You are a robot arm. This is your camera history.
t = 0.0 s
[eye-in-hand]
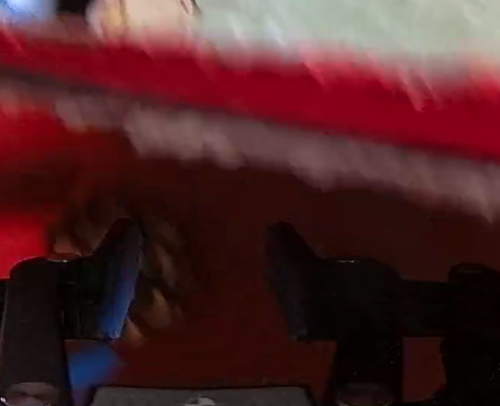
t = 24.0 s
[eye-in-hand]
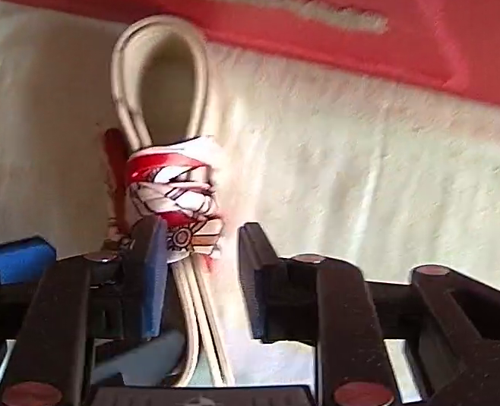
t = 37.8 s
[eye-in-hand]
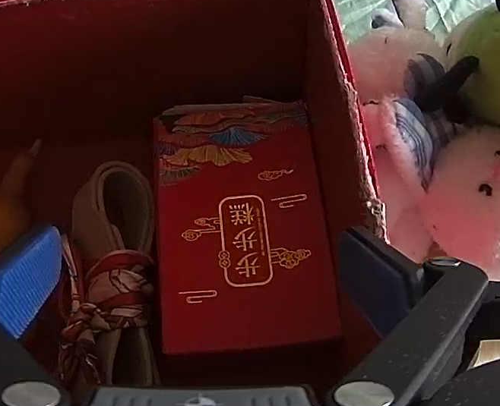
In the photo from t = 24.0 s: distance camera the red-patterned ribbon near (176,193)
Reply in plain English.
The red-patterned ribbon near (176,193) sits about 15 centimeters away.
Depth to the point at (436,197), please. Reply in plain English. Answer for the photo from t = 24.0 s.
The camera is 18 centimeters from the point at (436,197).
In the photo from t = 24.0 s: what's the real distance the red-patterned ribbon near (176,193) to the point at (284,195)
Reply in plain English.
Approximately 6 centimeters.
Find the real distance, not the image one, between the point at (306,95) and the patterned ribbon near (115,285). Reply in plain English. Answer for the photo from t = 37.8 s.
It's about 14 centimeters.
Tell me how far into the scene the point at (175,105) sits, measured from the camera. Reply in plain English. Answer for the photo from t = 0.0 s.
Its depth is about 7 centimeters.
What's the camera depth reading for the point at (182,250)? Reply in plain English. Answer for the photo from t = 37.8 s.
It's about 27 centimeters away.
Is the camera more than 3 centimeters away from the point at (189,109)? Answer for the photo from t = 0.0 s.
yes
